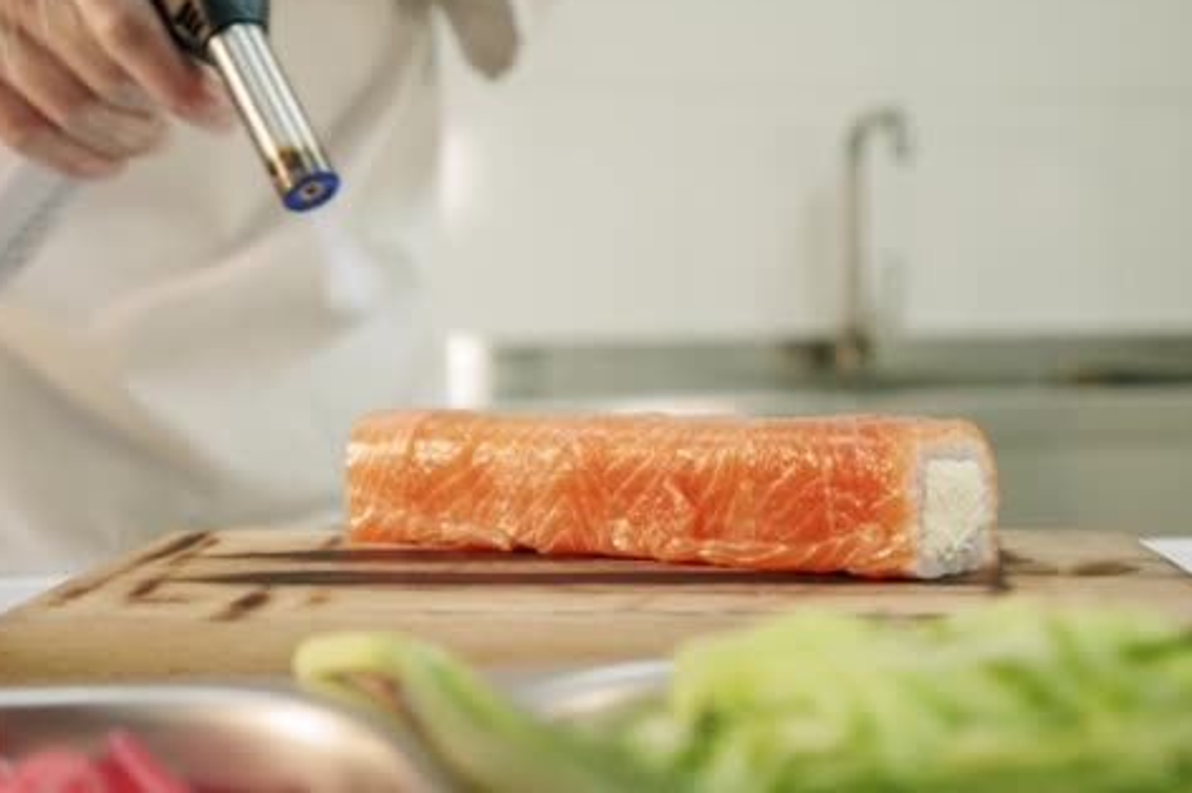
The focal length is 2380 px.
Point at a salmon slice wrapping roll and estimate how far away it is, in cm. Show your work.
Pixel: (680, 491)
Edges: (352, 476), (993, 501)
Size in pixels = √((993 − 352)² + (501 − 476)²) = 641 px
True size ≈ 18.7 cm
Depth = focal length × true size ÷ size in pixels = 2380 × 18.7 ÷ 641 = 69.4 cm
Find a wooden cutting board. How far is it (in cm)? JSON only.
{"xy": [481, 602], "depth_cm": 63.4}
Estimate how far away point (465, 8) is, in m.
0.910
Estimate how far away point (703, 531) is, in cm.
69.2
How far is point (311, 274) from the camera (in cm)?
88.5
